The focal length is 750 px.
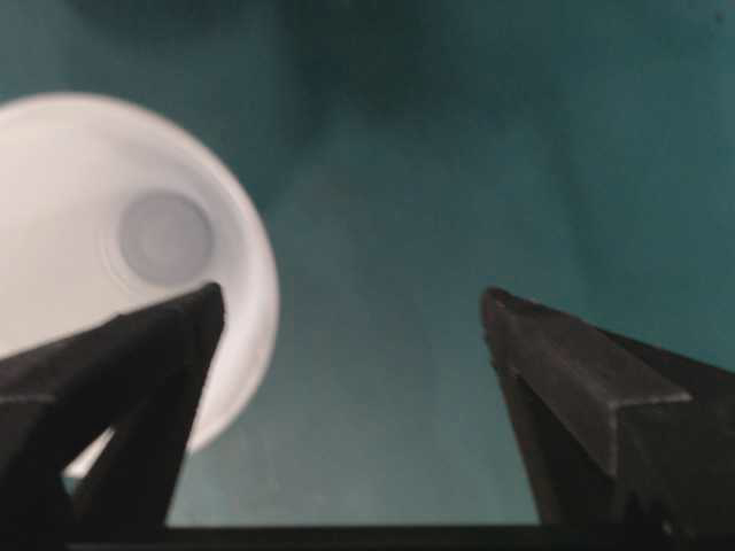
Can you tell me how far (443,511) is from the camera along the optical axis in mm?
258

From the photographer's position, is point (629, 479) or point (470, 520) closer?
point (629, 479)

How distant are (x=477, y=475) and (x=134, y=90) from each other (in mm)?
167

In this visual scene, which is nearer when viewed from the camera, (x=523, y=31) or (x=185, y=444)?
(x=185, y=444)

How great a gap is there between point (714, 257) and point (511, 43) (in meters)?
0.097

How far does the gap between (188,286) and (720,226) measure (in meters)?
0.173

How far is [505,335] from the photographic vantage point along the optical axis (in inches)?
5.39

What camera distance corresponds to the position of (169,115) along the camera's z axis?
226mm

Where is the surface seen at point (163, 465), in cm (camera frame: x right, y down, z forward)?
(-3.3, 3.0, 12.3)

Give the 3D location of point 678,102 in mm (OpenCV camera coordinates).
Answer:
(99, -58, 234)

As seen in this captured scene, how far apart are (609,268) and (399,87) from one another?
90 millimetres

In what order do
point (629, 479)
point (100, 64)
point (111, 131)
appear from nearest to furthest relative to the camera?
point (629, 479) < point (111, 131) < point (100, 64)

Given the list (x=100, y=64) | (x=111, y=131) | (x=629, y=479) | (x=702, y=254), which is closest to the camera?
(x=629, y=479)

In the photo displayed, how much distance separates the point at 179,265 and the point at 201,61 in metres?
0.062

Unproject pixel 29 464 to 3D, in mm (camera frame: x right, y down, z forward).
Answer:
(-36, 19, 80)

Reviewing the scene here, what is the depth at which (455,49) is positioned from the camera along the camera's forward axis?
0.745 feet

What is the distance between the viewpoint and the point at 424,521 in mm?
259

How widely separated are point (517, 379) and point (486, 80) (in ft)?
0.412

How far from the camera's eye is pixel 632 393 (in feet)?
0.305

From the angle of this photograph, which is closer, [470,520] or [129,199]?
[129,199]

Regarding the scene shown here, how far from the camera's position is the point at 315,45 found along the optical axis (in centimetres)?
22.4

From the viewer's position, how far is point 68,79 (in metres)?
0.222

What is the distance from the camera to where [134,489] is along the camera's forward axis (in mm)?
119
